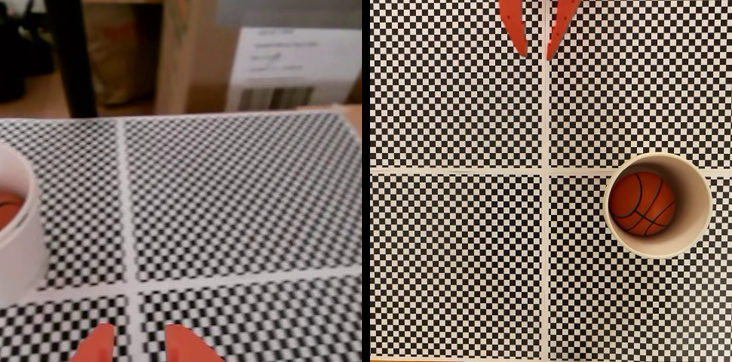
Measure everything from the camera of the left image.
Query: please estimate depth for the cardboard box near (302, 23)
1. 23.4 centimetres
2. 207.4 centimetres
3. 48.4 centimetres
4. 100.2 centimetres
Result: 3. 48.4 centimetres
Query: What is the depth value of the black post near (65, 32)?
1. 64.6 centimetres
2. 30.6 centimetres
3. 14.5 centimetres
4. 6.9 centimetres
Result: 2. 30.6 centimetres
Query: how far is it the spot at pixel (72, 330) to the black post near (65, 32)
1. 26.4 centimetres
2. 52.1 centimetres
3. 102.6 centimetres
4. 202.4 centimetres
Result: 1. 26.4 centimetres
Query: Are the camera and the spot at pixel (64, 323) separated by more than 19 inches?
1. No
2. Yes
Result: 1. No
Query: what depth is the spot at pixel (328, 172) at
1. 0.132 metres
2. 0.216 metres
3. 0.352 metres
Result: 3. 0.352 metres
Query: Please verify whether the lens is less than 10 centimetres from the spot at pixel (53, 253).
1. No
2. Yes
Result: 1. No
